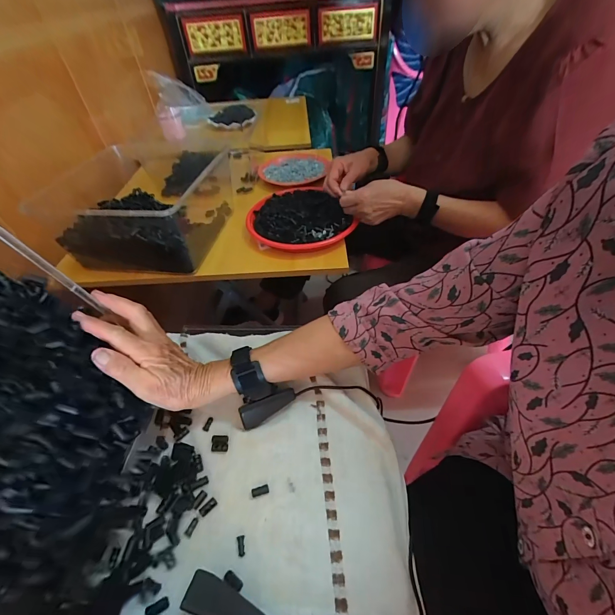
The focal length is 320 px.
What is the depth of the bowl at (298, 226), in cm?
69.3
